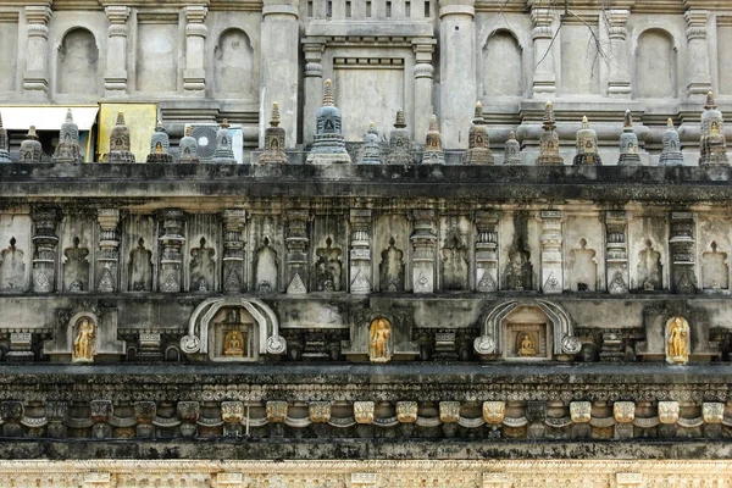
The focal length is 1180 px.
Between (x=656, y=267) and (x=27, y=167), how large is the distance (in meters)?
9.76

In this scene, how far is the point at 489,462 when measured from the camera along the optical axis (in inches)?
664

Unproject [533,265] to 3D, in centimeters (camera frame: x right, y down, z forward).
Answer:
(256, 33, 1794)

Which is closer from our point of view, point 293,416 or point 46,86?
point 293,416

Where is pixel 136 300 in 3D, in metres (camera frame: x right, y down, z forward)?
(-3.43, 0.85, 17.53)

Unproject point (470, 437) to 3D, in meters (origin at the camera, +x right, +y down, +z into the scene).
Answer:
(1.52, 2.81, 17.09)

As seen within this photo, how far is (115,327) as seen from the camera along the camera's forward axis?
17.5 meters

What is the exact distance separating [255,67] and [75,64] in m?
4.04

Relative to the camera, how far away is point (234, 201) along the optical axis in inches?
699

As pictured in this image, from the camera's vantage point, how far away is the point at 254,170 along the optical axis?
58.7 feet

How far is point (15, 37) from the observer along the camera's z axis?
26.2 m

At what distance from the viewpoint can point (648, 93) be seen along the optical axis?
25938 millimetres

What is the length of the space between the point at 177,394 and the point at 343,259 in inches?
126

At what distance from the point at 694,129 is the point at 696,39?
85.7 inches

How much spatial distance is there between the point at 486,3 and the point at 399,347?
36.9ft

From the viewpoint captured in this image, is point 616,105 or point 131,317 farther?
point 616,105

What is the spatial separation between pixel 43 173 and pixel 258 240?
135 inches

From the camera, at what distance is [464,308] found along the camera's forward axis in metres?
17.5

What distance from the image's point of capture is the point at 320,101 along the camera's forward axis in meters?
25.2

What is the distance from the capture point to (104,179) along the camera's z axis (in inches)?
699
